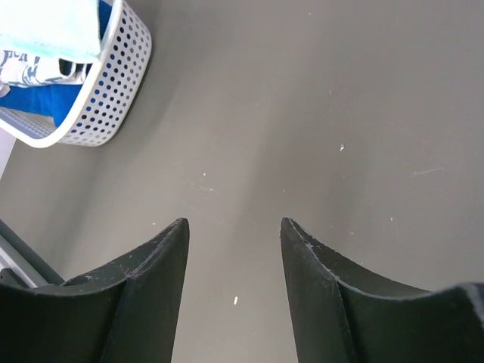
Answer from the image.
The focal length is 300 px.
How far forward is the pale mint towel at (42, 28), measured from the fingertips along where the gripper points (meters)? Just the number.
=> 0.251
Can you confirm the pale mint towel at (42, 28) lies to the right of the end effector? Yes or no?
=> no
